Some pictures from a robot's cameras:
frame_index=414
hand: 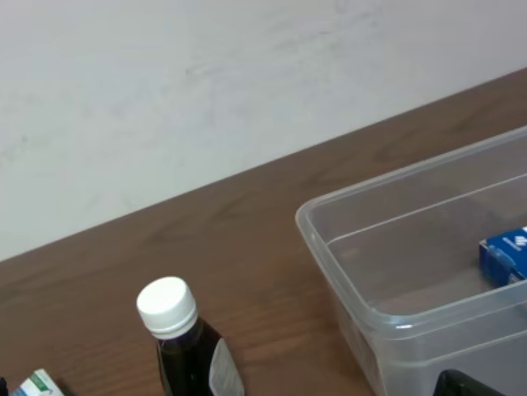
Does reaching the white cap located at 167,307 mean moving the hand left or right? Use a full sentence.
The white cap located at 167,307 lies to the gripper's left.
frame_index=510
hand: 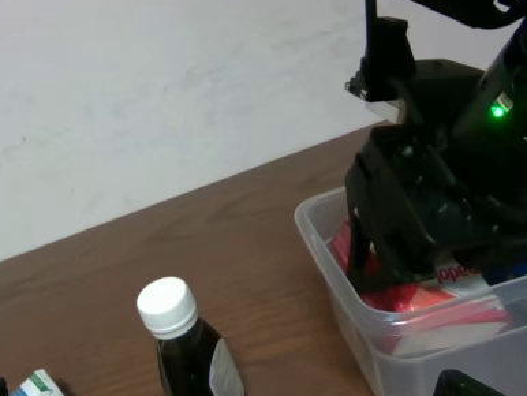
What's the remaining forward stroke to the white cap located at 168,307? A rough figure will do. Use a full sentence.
The fingertips would draw level with the white cap located at 168,307 after a forward move of 12 centimetres.
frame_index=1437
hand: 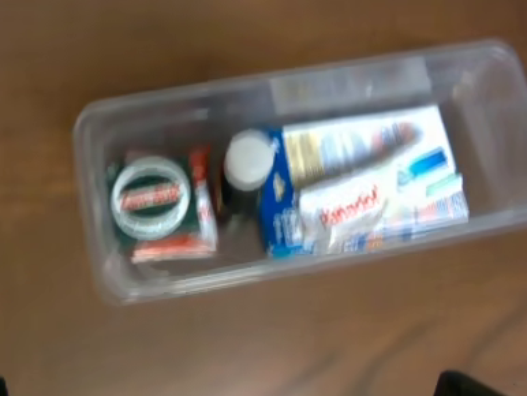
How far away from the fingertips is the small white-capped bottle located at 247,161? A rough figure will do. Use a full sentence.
The small white-capped bottle located at 247,161 sits 21 centimetres from the gripper's fingertips.
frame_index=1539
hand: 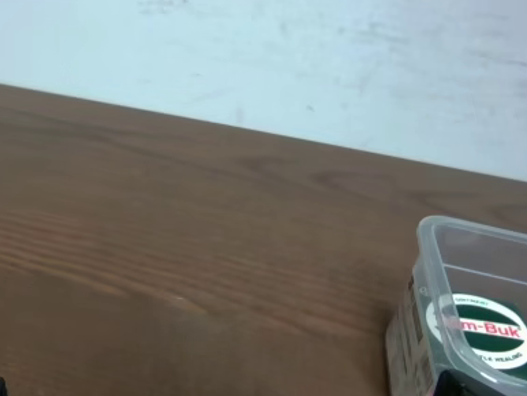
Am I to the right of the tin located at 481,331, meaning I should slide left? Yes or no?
No
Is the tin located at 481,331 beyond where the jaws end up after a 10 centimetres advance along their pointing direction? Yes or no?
Yes
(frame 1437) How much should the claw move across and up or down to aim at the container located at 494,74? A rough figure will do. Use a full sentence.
Pointing the fingers straight at the container located at 494,74 calls for a shift of 22 centimetres right and 4 centimetres up.
